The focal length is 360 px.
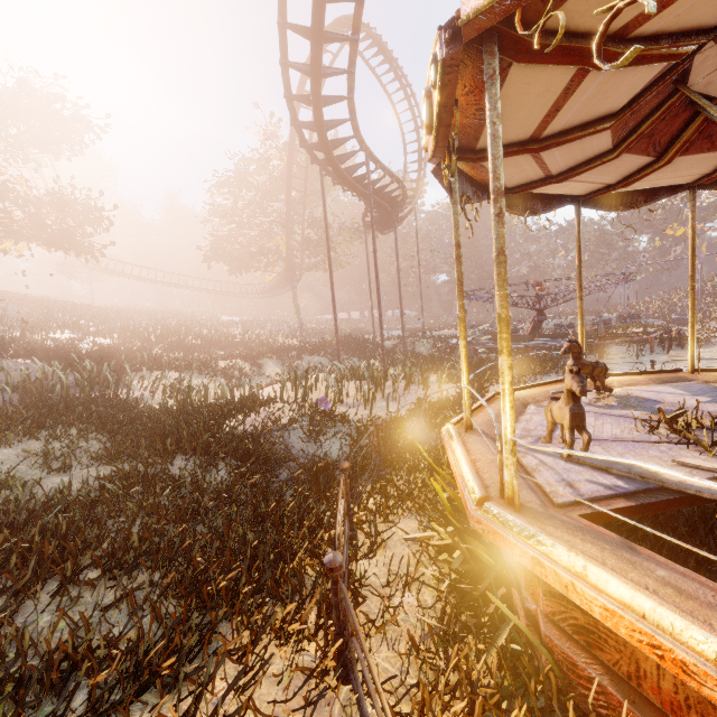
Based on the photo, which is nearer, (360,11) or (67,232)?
(360,11)

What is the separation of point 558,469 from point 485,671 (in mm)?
1923

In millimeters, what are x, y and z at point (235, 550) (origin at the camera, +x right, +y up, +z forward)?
(-1625, -2546, 4750)

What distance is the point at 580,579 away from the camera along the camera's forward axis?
2016mm

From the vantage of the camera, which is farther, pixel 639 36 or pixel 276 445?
pixel 276 445

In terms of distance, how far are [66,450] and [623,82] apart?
10.3 meters

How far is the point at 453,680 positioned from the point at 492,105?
15.4 ft

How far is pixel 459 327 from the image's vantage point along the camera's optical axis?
4582 mm

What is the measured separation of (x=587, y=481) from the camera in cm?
329

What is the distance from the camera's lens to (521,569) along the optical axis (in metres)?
3.10

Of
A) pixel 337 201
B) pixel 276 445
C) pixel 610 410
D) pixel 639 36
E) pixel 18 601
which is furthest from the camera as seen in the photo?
pixel 337 201

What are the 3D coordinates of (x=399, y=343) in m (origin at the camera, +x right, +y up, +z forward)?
(3.56, 1.32, 31.17)

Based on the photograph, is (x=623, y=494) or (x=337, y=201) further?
(x=337, y=201)

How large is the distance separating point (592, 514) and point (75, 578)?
4972 millimetres

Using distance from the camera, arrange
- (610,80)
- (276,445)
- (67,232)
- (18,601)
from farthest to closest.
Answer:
(67,232) > (276,445) > (18,601) > (610,80)

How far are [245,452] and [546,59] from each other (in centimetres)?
724

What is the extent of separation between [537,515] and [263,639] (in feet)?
8.98

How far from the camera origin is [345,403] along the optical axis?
1150cm

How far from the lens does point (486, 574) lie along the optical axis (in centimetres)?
369

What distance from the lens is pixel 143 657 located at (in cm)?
277

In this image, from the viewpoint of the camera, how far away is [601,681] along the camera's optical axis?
2.44 m

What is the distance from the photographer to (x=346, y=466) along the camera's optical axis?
4.93 metres

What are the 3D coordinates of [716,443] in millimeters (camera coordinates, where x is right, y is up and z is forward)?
(3707, -876, 3713)
